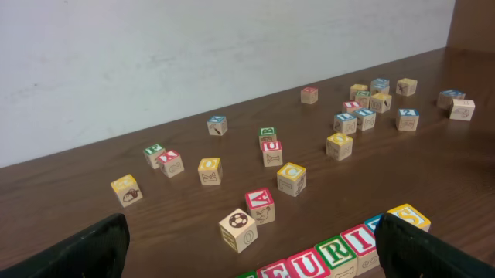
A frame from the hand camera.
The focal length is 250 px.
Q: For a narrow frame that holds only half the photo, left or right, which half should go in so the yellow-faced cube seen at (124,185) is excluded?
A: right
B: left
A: A
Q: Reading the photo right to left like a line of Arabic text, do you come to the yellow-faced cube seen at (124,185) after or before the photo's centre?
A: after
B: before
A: A
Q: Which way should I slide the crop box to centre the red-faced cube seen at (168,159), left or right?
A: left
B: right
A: A
